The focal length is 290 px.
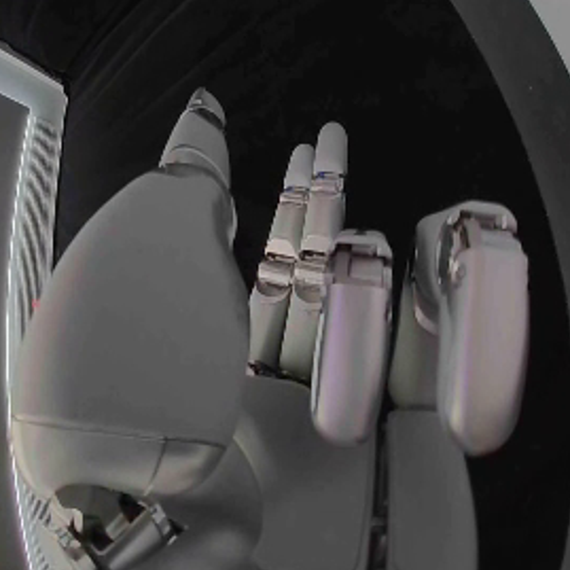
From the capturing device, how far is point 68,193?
40.14 inches

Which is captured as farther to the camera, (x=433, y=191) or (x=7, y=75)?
(x=7, y=75)

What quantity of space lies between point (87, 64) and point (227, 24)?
3.030 ft

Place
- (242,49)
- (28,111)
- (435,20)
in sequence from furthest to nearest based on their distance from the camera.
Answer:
(28,111), (242,49), (435,20)

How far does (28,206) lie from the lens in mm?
961

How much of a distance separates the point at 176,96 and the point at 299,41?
405 mm

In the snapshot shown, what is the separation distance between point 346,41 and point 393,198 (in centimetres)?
29.9

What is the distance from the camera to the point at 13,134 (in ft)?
2.863

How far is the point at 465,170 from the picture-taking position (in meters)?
0.452

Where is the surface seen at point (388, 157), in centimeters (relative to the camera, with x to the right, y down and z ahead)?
(20.3, -18.2, 50.9)

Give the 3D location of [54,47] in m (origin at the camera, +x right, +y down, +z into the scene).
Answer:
(-1.139, -0.922, 0.890)

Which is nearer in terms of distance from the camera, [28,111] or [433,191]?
[433,191]

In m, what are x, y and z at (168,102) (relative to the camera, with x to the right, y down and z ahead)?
(-0.352, -0.446, 0.749)

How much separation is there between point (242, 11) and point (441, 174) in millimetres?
622

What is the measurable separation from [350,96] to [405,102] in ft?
0.377

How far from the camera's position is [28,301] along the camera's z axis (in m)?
0.969

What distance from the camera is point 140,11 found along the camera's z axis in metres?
0.824

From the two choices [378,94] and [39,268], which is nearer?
[378,94]

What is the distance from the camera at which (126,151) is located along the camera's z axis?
83.3 cm

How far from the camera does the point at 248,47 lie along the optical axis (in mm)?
630

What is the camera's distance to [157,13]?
2.561 feet

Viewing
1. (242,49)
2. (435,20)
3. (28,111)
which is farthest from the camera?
(28,111)

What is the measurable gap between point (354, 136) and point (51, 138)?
146.0 cm
